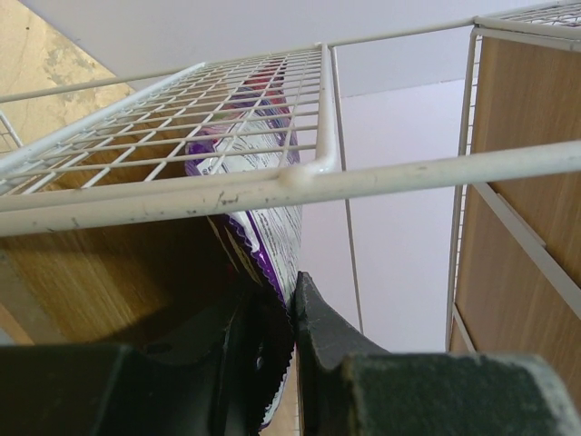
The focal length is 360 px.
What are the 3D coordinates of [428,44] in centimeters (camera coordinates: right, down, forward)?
(20.6, -27.3, 54.3)

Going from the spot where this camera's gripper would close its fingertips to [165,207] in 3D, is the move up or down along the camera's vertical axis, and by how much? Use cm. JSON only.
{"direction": "up", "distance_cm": 2.6}

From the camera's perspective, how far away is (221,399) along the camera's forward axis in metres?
0.06

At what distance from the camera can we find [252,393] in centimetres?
11.4

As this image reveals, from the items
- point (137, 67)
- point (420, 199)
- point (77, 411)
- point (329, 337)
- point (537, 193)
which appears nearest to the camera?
point (77, 411)

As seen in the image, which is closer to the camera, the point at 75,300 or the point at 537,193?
the point at 75,300

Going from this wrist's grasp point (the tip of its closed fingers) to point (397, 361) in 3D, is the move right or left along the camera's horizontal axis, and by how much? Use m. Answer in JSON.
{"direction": "right", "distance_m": 0.017}

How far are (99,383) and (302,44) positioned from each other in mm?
519

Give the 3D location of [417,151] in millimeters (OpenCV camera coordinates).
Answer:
(212, -123, 620)

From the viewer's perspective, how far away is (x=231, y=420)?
0.07 meters

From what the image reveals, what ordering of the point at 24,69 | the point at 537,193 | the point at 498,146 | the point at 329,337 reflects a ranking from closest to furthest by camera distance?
the point at 329,337 < the point at 537,193 < the point at 498,146 < the point at 24,69

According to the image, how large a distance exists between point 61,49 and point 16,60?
7.2 centimetres

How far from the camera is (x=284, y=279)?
11.4 cm

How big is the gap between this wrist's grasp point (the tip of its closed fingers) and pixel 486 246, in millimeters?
160

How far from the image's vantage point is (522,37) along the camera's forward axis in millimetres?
158

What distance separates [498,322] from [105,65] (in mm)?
557

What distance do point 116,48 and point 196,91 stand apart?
40.4 cm

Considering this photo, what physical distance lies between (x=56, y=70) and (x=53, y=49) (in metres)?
0.02

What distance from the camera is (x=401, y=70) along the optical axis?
0.59m

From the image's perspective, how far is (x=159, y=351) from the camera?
0.07m

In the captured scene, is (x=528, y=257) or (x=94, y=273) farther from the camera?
(x=528, y=257)

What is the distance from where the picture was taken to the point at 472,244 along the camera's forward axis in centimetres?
25.9

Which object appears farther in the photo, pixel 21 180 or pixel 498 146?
pixel 498 146

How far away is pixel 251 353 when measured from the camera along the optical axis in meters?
0.10

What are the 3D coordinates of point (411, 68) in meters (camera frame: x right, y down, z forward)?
(0.193, -0.254, 0.587)

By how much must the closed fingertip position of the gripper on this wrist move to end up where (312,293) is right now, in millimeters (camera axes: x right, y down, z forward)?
(13, -1, -33)

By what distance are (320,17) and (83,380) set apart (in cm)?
49.0
